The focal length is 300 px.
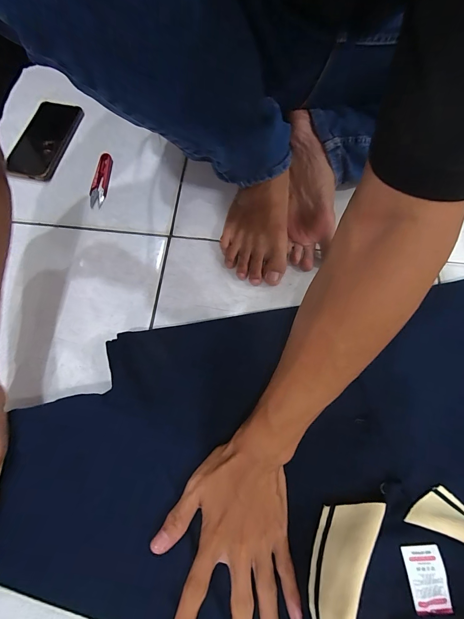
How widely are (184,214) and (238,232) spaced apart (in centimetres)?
9.5

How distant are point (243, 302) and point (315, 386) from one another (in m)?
0.19

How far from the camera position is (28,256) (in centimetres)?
44.9

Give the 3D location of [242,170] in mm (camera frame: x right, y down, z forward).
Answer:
(13, -172, 374)

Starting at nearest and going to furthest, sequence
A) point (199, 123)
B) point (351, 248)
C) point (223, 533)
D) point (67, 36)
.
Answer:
point (67, 36)
point (351, 248)
point (199, 123)
point (223, 533)

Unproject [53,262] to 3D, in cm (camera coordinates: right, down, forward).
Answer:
(-26.6, -7.1, 45.4)

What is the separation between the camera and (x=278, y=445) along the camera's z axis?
0.943ft

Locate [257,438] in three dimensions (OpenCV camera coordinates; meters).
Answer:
(0.024, 0.122, 0.288)

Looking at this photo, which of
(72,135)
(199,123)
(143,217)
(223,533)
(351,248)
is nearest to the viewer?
(351,248)

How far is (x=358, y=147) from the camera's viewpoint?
43.0 cm

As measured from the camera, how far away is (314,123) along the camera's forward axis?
16.98 inches

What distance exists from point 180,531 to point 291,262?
35.0 cm

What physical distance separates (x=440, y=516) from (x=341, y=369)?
0.577 ft

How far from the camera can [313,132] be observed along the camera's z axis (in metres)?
0.43

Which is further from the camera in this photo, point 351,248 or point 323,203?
point 323,203

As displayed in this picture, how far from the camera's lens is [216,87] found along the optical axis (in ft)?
0.80

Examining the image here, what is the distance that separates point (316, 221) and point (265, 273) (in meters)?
0.10

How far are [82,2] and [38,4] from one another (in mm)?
21

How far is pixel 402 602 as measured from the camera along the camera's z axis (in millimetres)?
262

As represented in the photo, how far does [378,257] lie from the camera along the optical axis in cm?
21.3

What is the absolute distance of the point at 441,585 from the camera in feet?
0.86

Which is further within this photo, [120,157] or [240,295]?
[120,157]
